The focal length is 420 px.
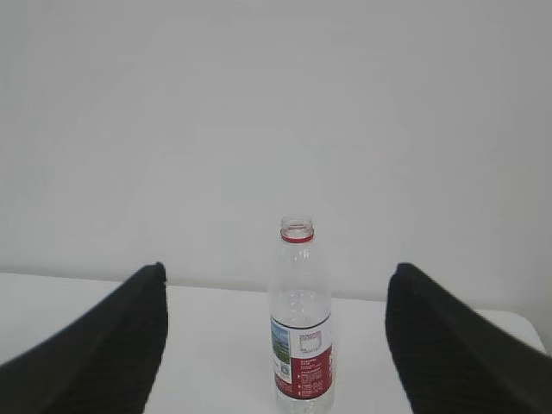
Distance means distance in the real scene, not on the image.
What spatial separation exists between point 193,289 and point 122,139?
0.836ft

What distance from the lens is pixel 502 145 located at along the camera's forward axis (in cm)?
50.9

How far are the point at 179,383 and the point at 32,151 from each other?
0.420m

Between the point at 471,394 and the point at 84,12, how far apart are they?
24.25 inches

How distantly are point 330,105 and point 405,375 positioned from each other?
0.457 metres

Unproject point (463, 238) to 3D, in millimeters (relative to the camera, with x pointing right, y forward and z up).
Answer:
(247, 567, -63)

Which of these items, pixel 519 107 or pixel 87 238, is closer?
pixel 519 107

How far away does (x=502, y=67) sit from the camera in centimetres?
47.9

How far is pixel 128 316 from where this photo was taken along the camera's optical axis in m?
0.091

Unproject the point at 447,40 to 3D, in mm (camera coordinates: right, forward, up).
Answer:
(190, 480, 170)

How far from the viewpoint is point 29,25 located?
574mm

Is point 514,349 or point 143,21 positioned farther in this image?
point 143,21

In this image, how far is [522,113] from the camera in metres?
0.491

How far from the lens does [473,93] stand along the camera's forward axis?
0.495 meters

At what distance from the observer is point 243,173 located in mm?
597

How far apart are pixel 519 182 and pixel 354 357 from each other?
0.966 ft

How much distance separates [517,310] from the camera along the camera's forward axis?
23.34 inches

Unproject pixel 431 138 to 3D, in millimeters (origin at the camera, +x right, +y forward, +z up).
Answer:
(189, 524, 65)

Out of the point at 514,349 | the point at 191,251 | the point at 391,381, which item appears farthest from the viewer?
the point at 191,251

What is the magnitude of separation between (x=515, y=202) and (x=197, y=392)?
0.446 meters

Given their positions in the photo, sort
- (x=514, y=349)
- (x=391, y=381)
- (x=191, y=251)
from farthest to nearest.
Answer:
1. (x=191, y=251)
2. (x=391, y=381)
3. (x=514, y=349)

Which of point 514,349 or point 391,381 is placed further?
point 391,381

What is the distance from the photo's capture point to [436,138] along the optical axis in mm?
522
